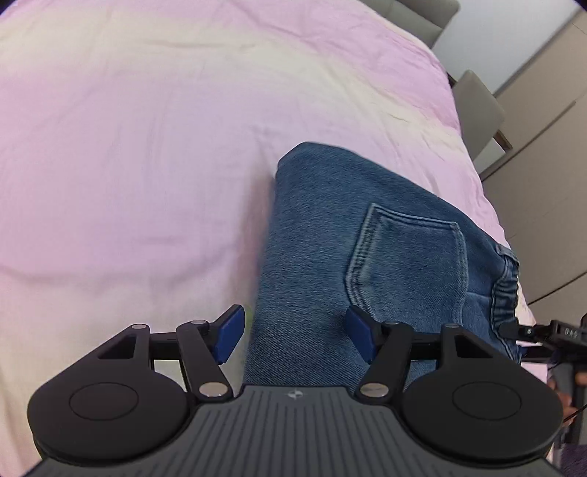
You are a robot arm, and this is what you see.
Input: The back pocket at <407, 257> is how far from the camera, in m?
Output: 0.214 m.
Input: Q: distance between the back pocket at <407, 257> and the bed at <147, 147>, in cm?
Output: 24.2 cm.
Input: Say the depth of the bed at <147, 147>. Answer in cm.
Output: 20.2 cm.
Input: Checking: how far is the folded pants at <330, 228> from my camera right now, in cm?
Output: 19.5 cm.
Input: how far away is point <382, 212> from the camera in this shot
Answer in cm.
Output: 21.8 cm.
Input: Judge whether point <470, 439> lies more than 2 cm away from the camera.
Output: Yep.
